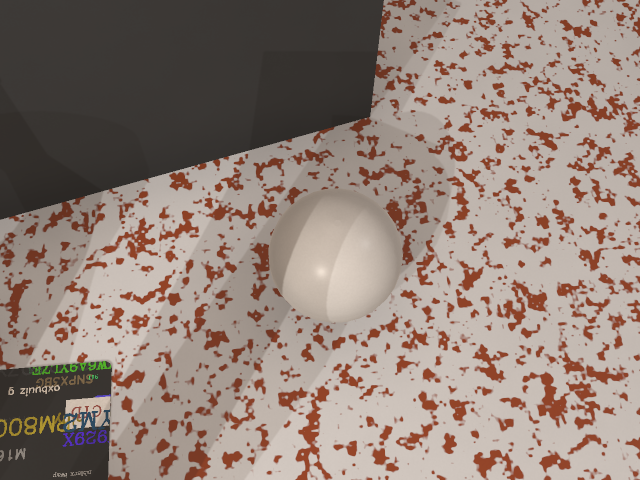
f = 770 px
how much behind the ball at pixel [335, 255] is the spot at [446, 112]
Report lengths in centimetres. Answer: 9.9
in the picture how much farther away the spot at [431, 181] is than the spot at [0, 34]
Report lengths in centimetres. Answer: 10.6
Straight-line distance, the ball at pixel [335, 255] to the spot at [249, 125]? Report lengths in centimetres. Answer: 10.0
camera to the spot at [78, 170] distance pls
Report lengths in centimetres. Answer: 35.1
